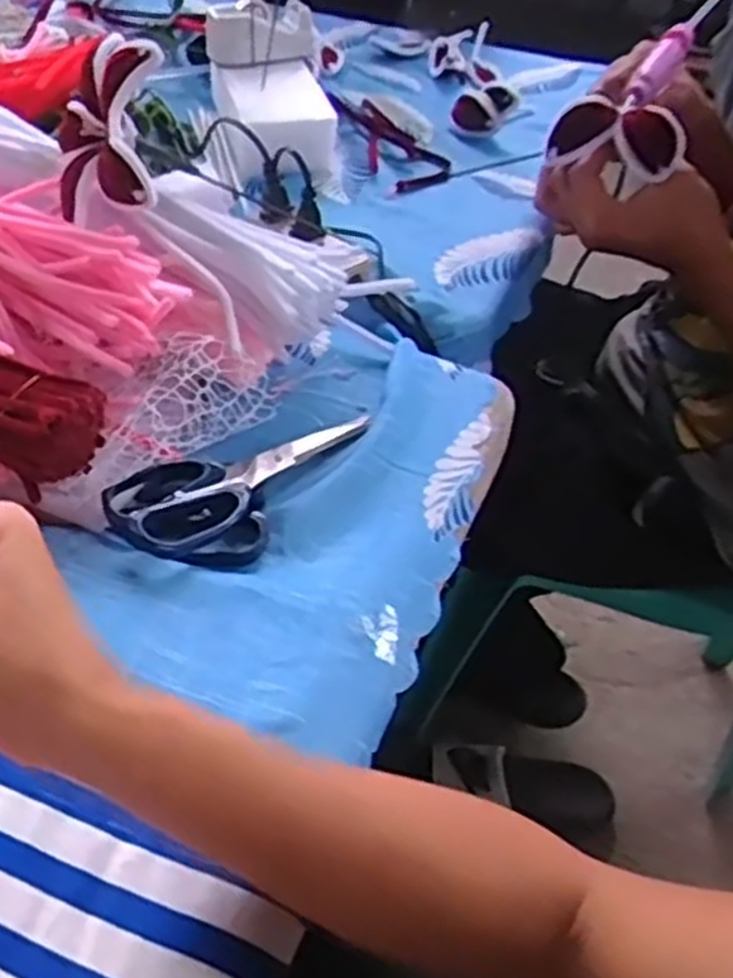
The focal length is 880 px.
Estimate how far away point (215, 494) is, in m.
0.502
